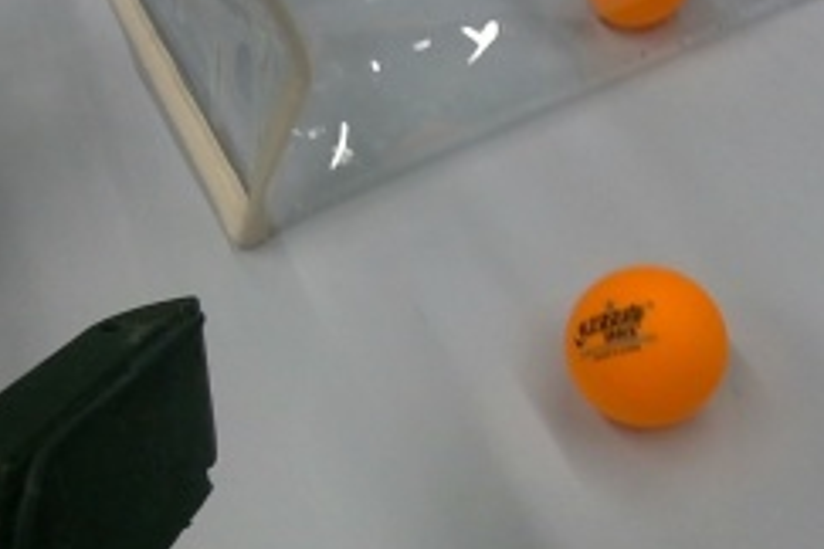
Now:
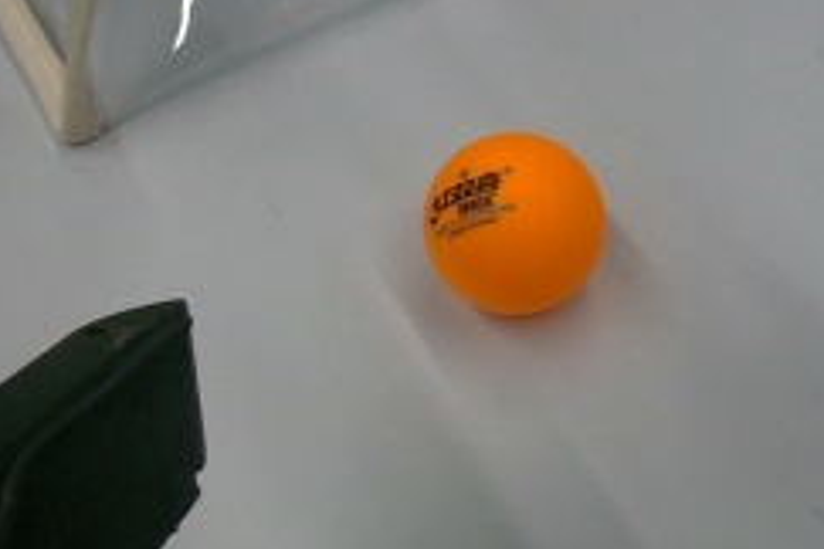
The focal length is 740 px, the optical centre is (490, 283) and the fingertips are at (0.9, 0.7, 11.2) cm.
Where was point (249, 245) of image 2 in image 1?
[400, 348]
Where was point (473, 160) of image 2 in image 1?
[616, 292]
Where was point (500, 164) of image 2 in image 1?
[642, 297]
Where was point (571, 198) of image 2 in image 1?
[701, 330]
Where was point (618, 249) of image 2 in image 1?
[739, 374]
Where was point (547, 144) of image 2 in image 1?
[681, 280]
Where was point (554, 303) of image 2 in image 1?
[680, 419]
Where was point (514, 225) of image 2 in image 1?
[654, 353]
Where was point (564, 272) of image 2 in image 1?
[691, 393]
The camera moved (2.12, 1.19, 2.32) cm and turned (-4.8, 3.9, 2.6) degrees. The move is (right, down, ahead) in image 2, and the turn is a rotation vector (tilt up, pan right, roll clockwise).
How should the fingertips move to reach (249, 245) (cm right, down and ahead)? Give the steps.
Same point in image 1: (400, 348)
Lens distortion: small
Corrected for the turn = (400, 348) rotated by (4.8, -3.9, -2.6) degrees = (351, 291)
Shift in x = 351 − 249 = 102 px
Pixels from centre = 351 − 490 = -139 px
Depth = (focal length × move right − pixels from centre × move ahead) ÷ shift = (740 × 2.12 − (-139) × 2.32) ÷ 102 = (1568.8 − (-322.48)) ÷ 102 = 1891.28 ÷ 102 = 18.5 cm
Right of the camera = (x − centre x) × depth ÷ focal length = (249 − 490) × 18.5 ÷ 740 = -6.0 cm
Down from the camera = (y − centre y) × depth ÷ focal length = (245 − 283) × 18.5 ÷ 740 = -0.9 cm
From the fingertips = (right, down, depth) − fingertips = (-6.0, -0.9, 18.5) − (0.9, 0.7, 11.2) = (-6.9, -1.6, 7.3) cm
Is that point where the fingertips would close? no
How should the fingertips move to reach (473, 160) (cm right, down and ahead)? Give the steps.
Same point in image 1: (616, 292)
Lens distortion: small
Corrected for the turn = (616, 292) rotated by (4.8, -3.9, -2.6) degrees = (564, 226)
Shift in x = 564 − 473 = 91 px
Pixels from centre = 564 − 490 = 74 px
Depth = (focal length × move right − pixels from centre × move ahead) ÷ shift = (740 × 2.12 − 74 × 2.32) ÷ 91 = (1568.8 − 171.68) ÷ 91 = 1397.12 ÷ 91 = 15.4 cm
Right of the camera = (x − centre x) × depth ÷ focal length = (473 − 490) × 15.4 ÷ 740 = -0.4 cm
Down from the camera = (y − centre y) × depth ÷ focal length = (160 − 283) × 15.4 ÷ 740 = -2.6 cm
From the fingertips = (right, down, depth) − fingertips = (-0.4, -2.6, 15.4) − (0.9, 0.7, 11.2) = (-1.3, -3.3, 4.2) cm
Is that point where the fingertips would close? no
